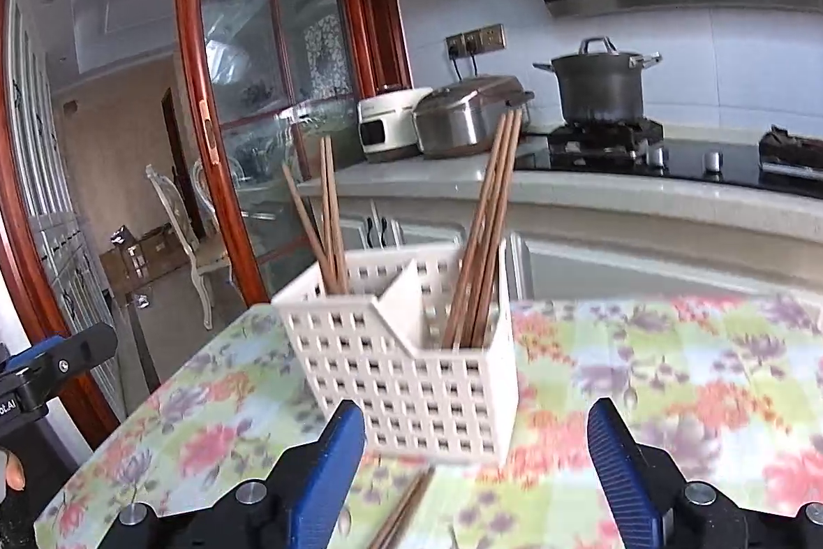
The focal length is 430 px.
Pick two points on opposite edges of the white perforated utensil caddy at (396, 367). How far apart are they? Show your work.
Actual span ≈ 15.9 cm
Edge pixels: (388, 248), (402, 455)
Span in the image = sqrt((402 - 388)^2 + (455 - 248)^2) = 207 px
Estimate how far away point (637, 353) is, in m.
0.401
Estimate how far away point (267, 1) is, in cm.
115.0
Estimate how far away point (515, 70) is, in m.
1.255
